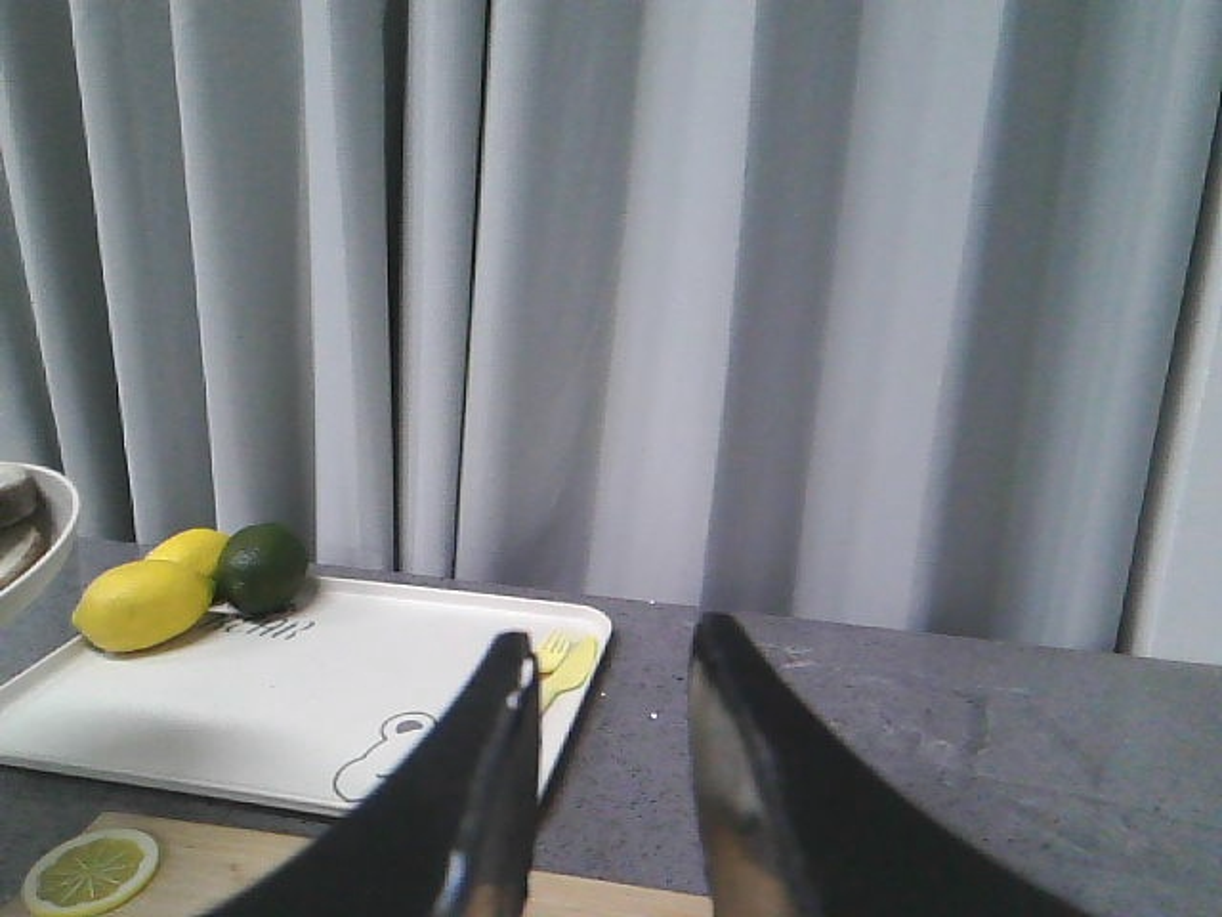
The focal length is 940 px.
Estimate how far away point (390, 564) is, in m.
0.844
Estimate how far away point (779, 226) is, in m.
0.713
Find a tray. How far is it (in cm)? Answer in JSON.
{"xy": [287, 711], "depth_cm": 61.1}
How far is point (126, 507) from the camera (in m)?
0.914
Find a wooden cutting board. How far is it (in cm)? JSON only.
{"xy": [210, 860], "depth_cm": 46.8}
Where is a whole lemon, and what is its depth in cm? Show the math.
Position in the image: (142, 602)
Edges: (130, 564), (156, 642)
Size in pixels = sqrt((156 - 130)^2 + (642 - 564)^2) = 82 px
Real size: about 5.9 cm
Distance = focal length * real size / size in pixels = 940 * 5.9 / 82 = 67.6 cm
